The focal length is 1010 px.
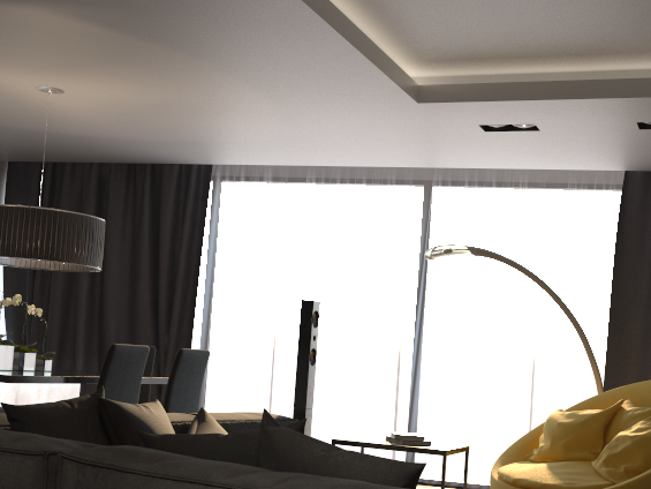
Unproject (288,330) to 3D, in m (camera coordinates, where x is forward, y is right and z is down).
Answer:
(8.64, -0.31, 0.73)

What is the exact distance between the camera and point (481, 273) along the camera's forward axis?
815 cm

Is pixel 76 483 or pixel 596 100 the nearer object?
pixel 76 483

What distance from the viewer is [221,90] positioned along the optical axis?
240 inches

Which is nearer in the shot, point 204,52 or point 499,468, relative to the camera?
point 204,52

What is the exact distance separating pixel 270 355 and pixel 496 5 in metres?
4.48

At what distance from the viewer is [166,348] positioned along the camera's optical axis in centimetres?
876

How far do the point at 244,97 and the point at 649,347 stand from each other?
3494mm

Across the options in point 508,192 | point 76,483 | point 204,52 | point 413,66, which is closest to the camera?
point 76,483

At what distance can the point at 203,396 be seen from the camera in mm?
8745

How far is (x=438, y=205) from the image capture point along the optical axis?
8372 mm

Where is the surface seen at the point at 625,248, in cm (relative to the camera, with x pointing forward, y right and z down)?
(755, 225, 3)

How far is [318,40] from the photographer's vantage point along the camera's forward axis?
5.01 meters

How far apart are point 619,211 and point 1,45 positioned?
4.48m

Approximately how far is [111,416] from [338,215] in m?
5.08

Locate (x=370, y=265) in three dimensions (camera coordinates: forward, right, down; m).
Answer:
(8.45, 0.38, 0.18)

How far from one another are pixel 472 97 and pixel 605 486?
7.56ft

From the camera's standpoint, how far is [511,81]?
5.95m

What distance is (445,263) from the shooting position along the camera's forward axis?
27.3ft

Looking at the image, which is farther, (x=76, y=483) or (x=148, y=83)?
(x=148, y=83)

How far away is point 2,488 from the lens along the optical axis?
2647 mm

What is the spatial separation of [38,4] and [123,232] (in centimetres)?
433

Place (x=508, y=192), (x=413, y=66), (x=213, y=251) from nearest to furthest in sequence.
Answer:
(x=413, y=66) → (x=508, y=192) → (x=213, y=251)
